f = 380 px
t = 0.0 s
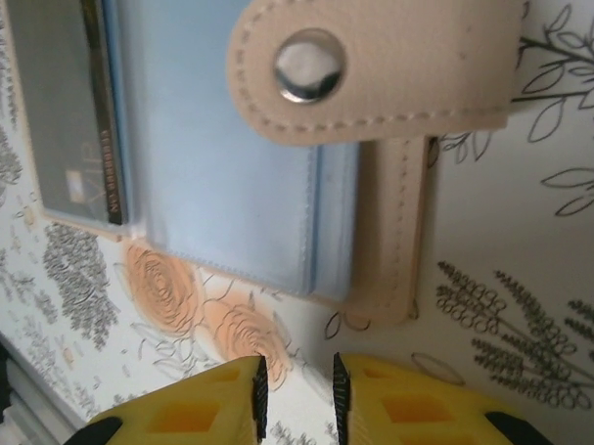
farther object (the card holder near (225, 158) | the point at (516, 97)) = The card holder near (225, 158)
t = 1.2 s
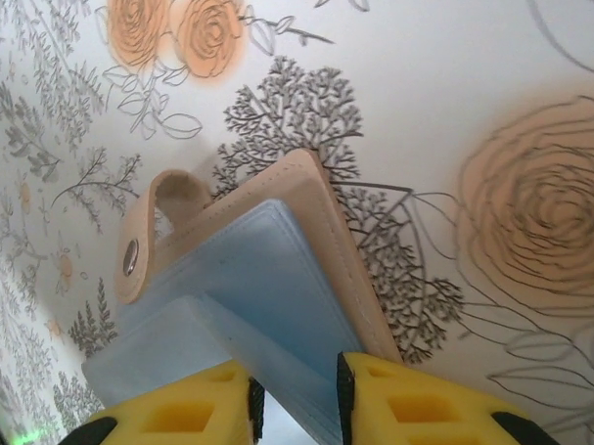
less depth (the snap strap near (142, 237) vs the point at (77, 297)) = The snap strap near (142, 237)
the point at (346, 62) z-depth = 9.0 cm
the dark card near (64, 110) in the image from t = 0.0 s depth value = 12.2 cm
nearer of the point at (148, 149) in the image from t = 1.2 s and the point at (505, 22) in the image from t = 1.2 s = The point at (505, 22) in the image from t = 1.2 s
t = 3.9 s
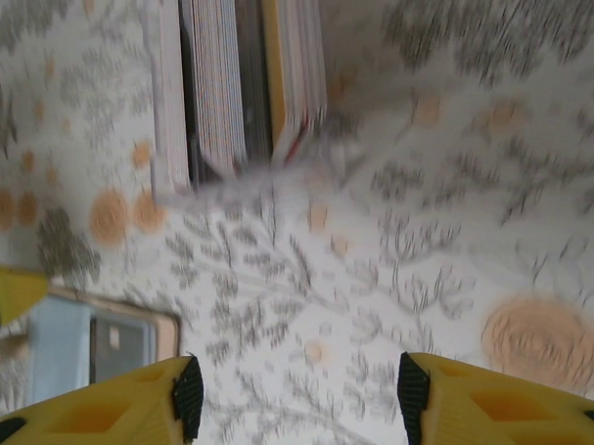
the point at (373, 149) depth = 17.8 cm
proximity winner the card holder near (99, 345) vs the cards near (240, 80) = The cards
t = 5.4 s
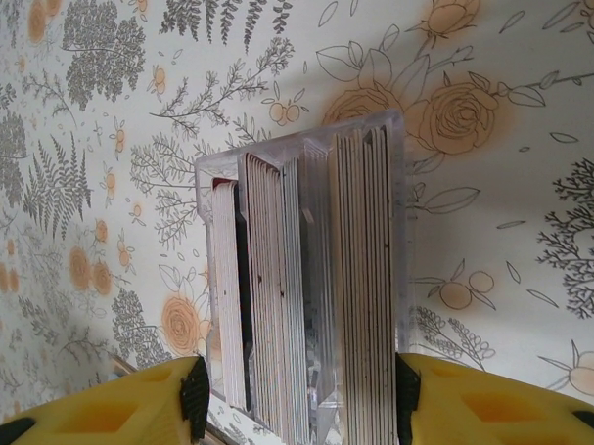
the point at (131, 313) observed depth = 28.9 cm
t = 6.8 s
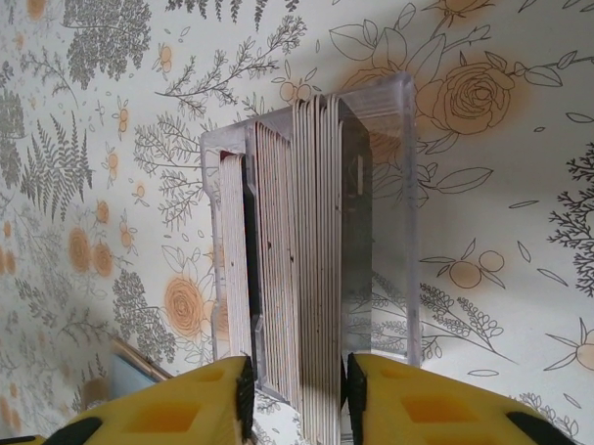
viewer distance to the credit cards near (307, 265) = 9.8 cm
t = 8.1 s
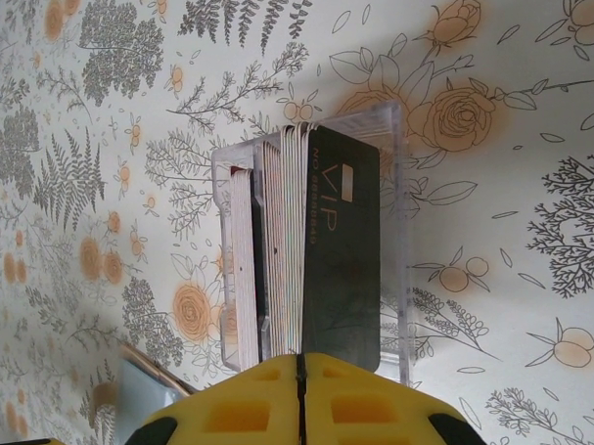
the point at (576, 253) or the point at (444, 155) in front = The point at (576, 253)
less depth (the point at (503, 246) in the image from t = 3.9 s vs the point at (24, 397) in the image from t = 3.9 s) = The point at (503, 246) in the image from t = 3.9 s
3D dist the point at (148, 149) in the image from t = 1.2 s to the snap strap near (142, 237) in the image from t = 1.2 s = 4.8 cm
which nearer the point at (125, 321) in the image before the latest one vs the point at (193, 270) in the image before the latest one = The point at (193, 270) in the image before the latest one
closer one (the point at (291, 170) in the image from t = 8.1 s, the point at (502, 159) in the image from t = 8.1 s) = The point at (291, 170) in the image from t = 8.1 s
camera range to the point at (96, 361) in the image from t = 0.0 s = 17.3 cm
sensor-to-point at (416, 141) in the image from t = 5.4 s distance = 15.2 cm
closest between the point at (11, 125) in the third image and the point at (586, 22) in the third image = The point at (586, 22) in the third image
